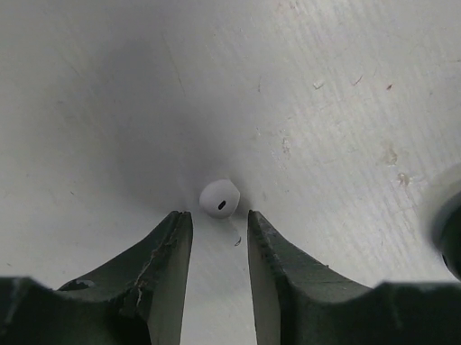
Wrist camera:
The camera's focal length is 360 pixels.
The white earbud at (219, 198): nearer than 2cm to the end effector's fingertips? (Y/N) Y
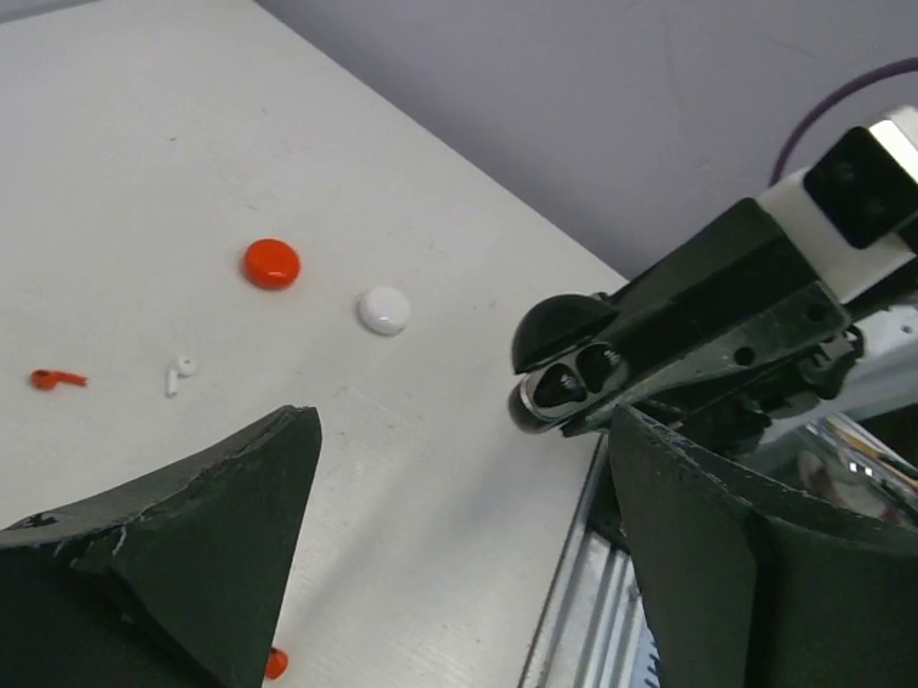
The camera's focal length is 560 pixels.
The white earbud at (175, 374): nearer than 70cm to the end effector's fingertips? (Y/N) Y
